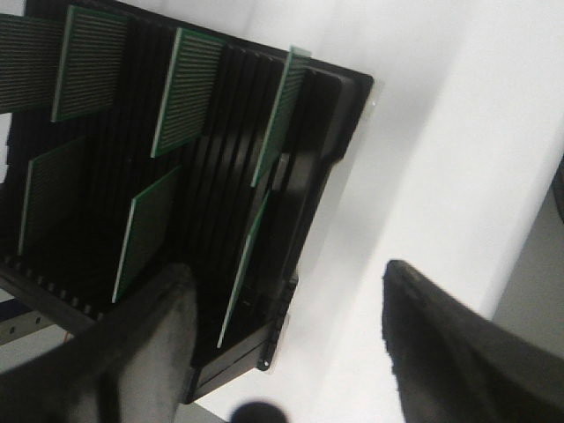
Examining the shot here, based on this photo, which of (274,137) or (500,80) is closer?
(274,137)

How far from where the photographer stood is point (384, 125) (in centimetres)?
25.9

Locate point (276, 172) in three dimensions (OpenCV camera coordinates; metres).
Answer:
(-0.004, -0.012, 0.256)

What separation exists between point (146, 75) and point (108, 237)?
11.3 centimetres

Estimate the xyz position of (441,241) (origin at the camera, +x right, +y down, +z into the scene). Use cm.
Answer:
(9.2, 2.8, 25.0)

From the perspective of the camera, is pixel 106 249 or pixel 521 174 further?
pixel 106 249

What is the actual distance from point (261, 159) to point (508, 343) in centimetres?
12.1

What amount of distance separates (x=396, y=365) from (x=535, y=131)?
0.575 ft

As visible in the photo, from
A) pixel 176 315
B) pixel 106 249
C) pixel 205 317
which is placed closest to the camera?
pixel 176 315

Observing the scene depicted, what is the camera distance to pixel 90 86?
0.850 feet

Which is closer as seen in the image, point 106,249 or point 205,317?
point 205,317

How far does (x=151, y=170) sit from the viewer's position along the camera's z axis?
294 millimetres

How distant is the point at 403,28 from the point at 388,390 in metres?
0.217

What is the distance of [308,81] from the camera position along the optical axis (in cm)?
24.1

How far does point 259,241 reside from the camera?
0.267m

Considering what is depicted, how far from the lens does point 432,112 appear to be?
24.8cm

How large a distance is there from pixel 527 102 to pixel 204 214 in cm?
19.8

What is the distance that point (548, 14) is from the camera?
0.223 meters

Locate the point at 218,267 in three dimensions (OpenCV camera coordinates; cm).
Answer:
(-4.3, 5.0, 28.6)

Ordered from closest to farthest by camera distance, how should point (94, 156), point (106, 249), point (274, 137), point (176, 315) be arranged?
point (176, 315) < point (274, 137) < point (106, 249) < point (94, 156)

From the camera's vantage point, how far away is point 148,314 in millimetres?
87

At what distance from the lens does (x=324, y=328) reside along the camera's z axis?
0.922 ft

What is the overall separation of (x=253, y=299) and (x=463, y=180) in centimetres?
14.6
